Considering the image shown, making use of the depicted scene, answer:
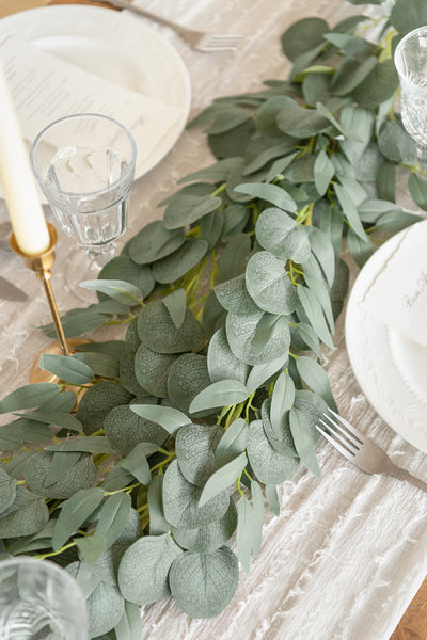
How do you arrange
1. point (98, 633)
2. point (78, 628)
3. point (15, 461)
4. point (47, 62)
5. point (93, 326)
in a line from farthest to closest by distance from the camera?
point (47, 62)
point (93, 326)
point (15, 461)
point (98, 633)
point (78, 628)

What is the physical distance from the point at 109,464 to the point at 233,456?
0.12 m

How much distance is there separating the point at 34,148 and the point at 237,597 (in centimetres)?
39

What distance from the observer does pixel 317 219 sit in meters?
0.65

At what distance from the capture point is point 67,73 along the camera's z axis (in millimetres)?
780

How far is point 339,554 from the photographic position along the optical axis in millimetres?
498

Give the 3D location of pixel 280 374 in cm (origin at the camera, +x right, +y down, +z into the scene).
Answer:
(5, 4, 51)

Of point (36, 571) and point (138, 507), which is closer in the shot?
point (36, 571)

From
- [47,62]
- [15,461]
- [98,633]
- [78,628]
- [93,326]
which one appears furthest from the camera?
[47,62]

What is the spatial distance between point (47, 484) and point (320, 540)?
212 mm

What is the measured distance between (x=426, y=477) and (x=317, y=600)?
0.13 m

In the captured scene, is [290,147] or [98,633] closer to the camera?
[98,633]

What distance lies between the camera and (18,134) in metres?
0.41

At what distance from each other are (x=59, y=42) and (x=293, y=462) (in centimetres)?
62

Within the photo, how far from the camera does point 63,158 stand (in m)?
0.59

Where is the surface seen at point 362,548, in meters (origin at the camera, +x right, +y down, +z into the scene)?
(0.11, 0.17, 0.50)

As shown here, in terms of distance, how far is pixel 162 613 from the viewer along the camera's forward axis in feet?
1.54

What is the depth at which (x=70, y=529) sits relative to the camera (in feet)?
1.40

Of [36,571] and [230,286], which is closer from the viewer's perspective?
[36,571]

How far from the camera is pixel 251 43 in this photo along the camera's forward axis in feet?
2.82

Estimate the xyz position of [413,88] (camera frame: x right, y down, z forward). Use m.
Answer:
(0.17, -0.20, 0.57)

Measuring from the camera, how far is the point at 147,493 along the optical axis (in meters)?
0.47

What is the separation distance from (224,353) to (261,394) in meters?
0.06
